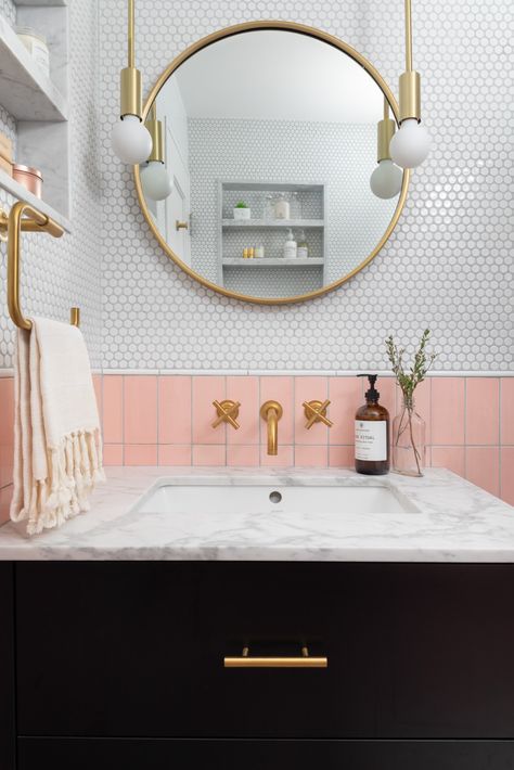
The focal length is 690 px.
In camera coordinates, the jar on shelf near column 36, row 47 has a depth of 1.25 m.
The camera depth at the amber glass soap dispenser is 1.45 m.
distance from the gold mirror frame near column 302, row 31 to the jar on shelf near column 36, row 47 is roughly 0.61 m
Seen from the camera, the gold mirror frame lies at a depth of 1.55 m.
